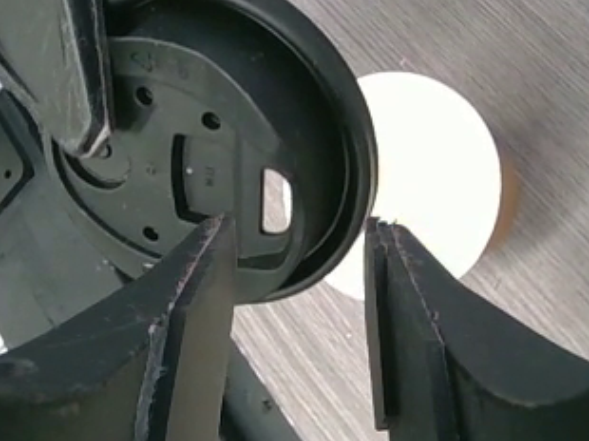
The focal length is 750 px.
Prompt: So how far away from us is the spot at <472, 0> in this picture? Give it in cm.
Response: 36.0 centimetres

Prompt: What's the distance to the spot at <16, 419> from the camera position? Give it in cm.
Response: 4.7 centimetres

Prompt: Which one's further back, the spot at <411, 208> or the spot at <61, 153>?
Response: The spot at <411, 208>

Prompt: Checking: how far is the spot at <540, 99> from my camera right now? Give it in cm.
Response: 34.4 centimetres

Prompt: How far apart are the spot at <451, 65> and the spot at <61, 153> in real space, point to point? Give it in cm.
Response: 23.2 centimetres

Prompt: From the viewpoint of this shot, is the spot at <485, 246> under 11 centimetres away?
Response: Nope

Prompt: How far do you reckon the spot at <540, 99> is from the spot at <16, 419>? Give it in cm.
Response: 33.3 centimetres

